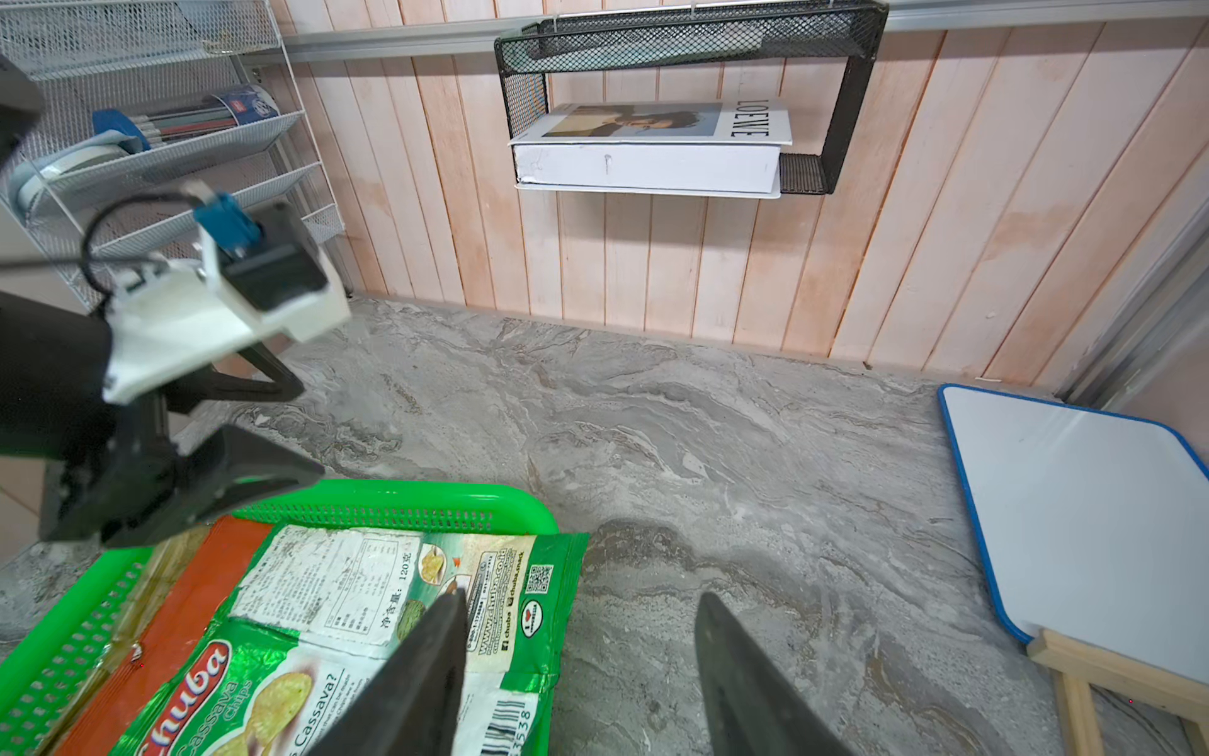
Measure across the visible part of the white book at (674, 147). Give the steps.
Physical size ≈ 25.8 cm
Endpoints: (512, 147), (781, 147)
Apparent size = 781 - 512 = 269 px
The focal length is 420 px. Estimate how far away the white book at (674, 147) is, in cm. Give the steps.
Depth = focal length * physical size / apparent size = 420 * 25.8 / 269 = 40.3 cm
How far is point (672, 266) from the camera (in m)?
0.644
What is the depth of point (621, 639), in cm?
36.6
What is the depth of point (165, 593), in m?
0.358
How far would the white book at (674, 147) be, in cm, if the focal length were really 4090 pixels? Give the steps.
Depth = focal length * physical size / apparent size = 4090 * 25.8 / 269 = 392.3 cm
